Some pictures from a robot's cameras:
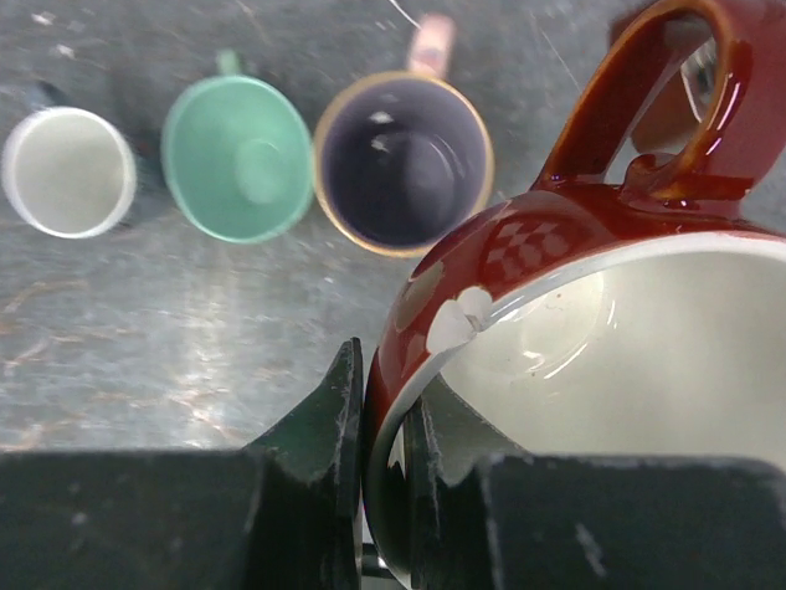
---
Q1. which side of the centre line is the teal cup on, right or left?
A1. Left.

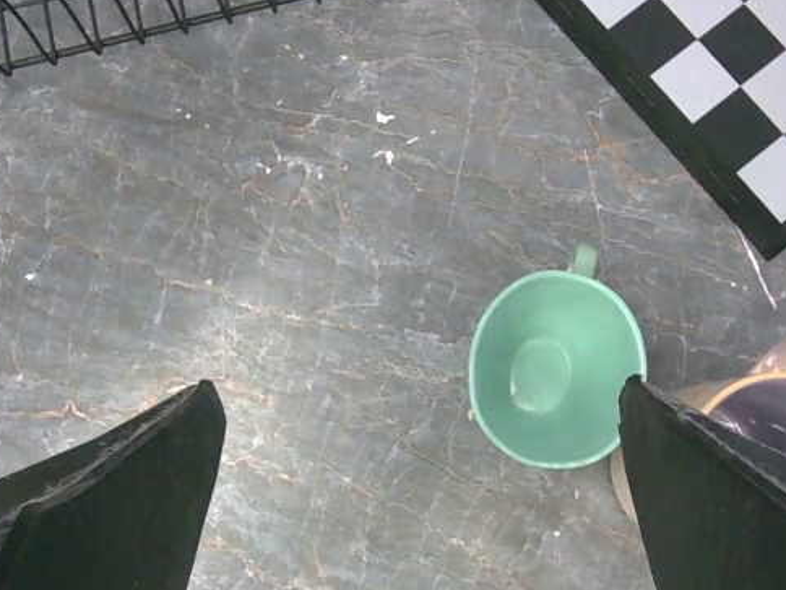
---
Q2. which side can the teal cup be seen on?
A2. Right.

